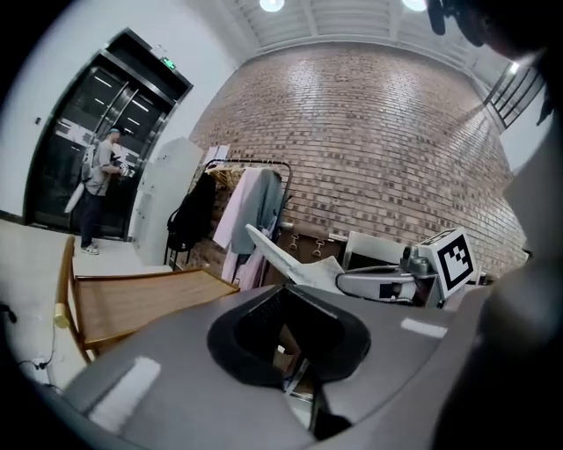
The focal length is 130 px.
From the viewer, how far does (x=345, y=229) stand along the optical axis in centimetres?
94.8

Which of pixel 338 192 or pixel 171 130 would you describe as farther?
pixel 171 130

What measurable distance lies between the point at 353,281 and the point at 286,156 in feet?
4.226

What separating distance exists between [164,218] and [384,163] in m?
2.540

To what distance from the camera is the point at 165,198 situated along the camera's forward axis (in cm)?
140.6

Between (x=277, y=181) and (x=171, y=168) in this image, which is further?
(x=171, y=168)

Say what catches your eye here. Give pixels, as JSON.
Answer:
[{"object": "slipper", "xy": [280, 253]}]

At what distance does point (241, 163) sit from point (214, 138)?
99.9cm

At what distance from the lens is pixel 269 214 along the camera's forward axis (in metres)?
0.908

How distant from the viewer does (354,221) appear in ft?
3.058

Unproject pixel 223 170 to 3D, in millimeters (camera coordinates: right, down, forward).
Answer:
(-480, -429, 1011)

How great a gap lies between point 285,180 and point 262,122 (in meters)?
0.942

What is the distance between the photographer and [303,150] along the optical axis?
1.168 m

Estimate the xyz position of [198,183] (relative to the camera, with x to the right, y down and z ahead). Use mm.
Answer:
(-723, -341, 1017)

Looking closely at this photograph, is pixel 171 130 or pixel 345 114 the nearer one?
pixel 345 114

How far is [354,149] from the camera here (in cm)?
100.5

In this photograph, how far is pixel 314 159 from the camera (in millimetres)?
1119

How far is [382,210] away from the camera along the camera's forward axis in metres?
0.870
